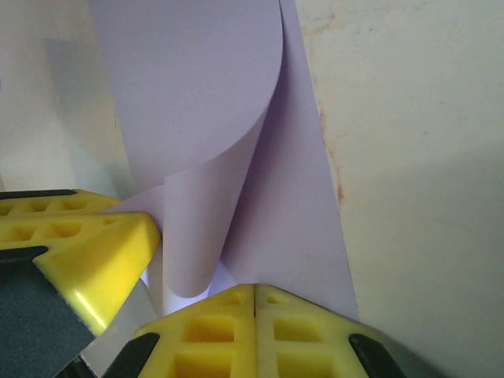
1. The paper at (193, 66) on the left side of the tool?
yep
2. How far ahead of the fingertips is the paper at (193, 66), measured along the gripper's pointing direction? (in mm)
31
3. camera view, up or down, to get the fingers pointed at the paper at (193, 66)
up
